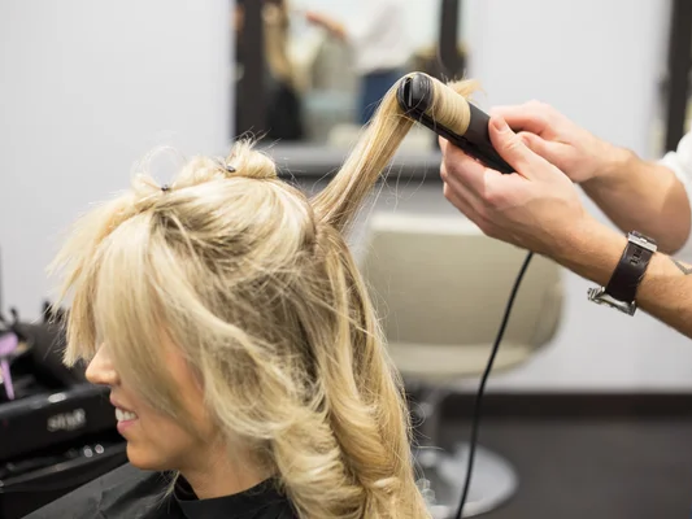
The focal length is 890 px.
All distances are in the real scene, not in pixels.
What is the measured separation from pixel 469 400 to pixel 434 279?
0.88m

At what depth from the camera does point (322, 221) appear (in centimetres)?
97

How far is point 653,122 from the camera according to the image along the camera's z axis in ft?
10.1

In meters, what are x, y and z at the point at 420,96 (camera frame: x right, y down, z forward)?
(0.07, -0.16, 0.90)

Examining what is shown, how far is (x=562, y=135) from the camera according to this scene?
1.21 metres

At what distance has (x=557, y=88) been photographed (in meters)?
3.01

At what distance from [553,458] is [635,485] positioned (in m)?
0.29

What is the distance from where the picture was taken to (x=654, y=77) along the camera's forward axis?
306 cm

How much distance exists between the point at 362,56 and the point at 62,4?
97cm

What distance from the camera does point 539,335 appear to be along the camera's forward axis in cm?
263

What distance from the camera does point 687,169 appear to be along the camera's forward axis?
1.34m

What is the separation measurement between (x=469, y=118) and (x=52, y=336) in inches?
33.7

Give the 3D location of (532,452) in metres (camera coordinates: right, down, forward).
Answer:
(0.63, 0.65, 3.00)

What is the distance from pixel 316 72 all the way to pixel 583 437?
1.57 m

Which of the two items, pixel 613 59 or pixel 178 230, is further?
pixel 613 59

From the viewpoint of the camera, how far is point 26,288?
9.59ft

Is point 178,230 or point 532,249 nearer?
point 178,230

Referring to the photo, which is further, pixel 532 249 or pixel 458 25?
pixel 458 25

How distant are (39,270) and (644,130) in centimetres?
210

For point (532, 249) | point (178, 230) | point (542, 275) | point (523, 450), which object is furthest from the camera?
point (523, 450)

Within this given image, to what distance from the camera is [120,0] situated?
2.78 meters

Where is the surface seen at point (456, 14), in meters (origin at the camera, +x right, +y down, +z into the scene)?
(0.37, -0.81, 2.95)

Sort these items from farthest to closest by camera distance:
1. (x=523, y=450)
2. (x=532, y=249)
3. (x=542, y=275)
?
(x=523, y=450)
(x=542, y=275)
(x=532, y=249)
